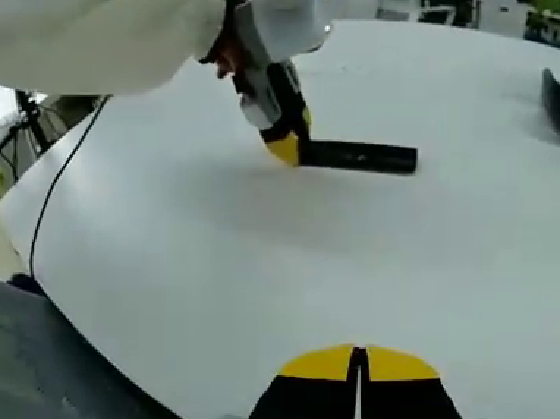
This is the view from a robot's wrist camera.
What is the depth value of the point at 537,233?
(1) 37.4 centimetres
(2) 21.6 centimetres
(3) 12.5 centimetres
2
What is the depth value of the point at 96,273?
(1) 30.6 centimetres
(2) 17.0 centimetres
1
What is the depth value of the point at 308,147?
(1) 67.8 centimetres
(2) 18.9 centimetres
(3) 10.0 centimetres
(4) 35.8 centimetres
4
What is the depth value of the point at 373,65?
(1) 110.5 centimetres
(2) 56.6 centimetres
2
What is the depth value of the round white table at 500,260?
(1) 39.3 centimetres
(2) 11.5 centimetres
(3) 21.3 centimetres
3
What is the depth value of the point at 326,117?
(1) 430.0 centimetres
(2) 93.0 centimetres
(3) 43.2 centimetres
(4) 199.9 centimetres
3
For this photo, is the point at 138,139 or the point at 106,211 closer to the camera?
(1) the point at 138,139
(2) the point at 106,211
2
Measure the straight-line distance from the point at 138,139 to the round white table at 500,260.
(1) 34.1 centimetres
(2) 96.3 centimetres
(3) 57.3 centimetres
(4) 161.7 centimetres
3
